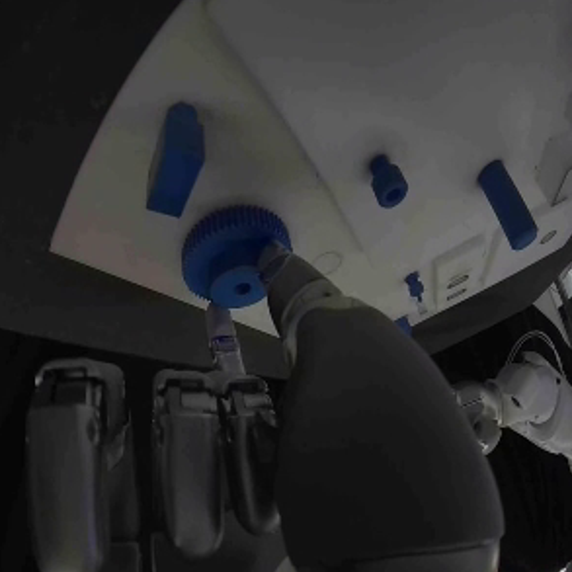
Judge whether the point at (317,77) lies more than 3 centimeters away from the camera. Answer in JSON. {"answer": true}
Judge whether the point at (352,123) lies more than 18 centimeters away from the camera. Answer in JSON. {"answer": false}
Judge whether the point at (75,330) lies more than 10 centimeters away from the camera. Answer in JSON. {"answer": true}
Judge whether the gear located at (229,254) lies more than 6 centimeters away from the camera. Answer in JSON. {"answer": true}
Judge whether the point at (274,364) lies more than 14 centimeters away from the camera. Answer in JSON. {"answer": true}
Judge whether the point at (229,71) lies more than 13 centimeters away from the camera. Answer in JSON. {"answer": false}
